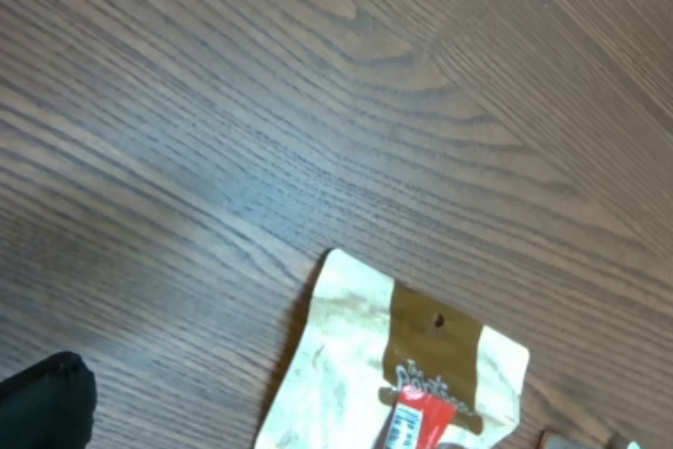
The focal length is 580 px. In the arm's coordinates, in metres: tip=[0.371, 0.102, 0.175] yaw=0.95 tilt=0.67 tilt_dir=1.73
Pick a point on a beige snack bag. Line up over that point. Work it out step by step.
Beige snack bag: pixel (387, 340)
Where the gripper would land: (183, 254)
Offset right in the picture ≈ 0.094 m
Offset up in the picture ≈ -0.045 m
Picture right, in the arm's axes = (cos(yaw), sin(yaw)) = (cos(0.95), sin(0.95)) = (0.582, 0.813)
Picture up, in the arm's axes = (-sin(yaw), cos(yaw)) = (-0.813, 0.582)
Move = offset right · picture right + offset up · picture up = 0.094 · (0.582, 0.813) + (-0.045) · (-0.813, 0.582) = (0.091, 0.050) m
Target = tip + move = (0.371, 0.102) + (0.091, 0.050) = (0.462, 0.152) m
Length of the move = √(0.091² + 0.050²) = 0.104 m
Lined up already (within 0.02 m)? 0.104 ≥ 0.02, so no
